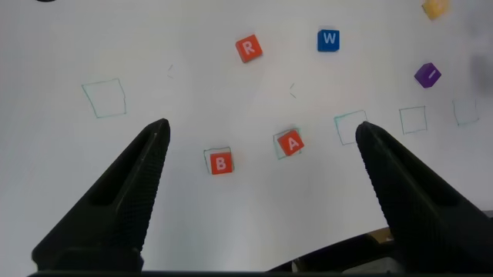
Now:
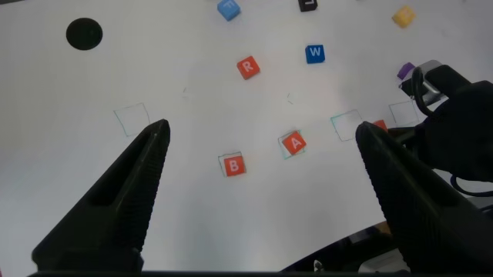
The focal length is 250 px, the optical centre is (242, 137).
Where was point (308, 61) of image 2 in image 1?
[319, 49]
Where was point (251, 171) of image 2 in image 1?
[240, 170]
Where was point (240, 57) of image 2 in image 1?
[241, 34]
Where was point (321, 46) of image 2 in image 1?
[337, 32]
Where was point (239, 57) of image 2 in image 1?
[240, 34]
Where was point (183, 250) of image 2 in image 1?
[157, 249]
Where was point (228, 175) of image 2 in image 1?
[213, 173]
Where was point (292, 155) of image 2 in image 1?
[287, 155]
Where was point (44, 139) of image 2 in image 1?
out of view
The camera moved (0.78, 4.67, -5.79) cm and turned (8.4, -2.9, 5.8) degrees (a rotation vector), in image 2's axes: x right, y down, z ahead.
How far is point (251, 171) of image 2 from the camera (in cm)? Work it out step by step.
In image 1: (240, 170)
Lens distortion: small
Without the rotation = (240, 170) rotated by (-8.4, 2.9, -5.8) degrees = (258, 208)
Disparity in y = 208 - 171 = 37 px
Pixels from centre = 208 - 137 = 71 px
Depth = (focal length * move down - pixels from centre * move ahead) / disparity = (250 * 4.67 - 71 * (-5.79)) / 37 = (1167.5 - (-411.09)) / 37 = 1578.59 / 37 = 42.7 cm
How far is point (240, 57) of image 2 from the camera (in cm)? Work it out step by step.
In image 1: (241, 34)
Lens distortion: small
Without the rotation = (241, 34) rotated by (-8.4, 2.9, -5.8) degrees = (245, 75)
Disparity in y = 75 - 57 = 18 px
Pixels from centre = 75 - 137 = -62 px
Depth = (focal length * move down - pixels from centre * move ahead) / disparity = (250 * 4.67 - (-62) * (-5.79)) / 18 = (1167.5 - 358.98) / 18 = 808.52 / 18 = 44.9 cm
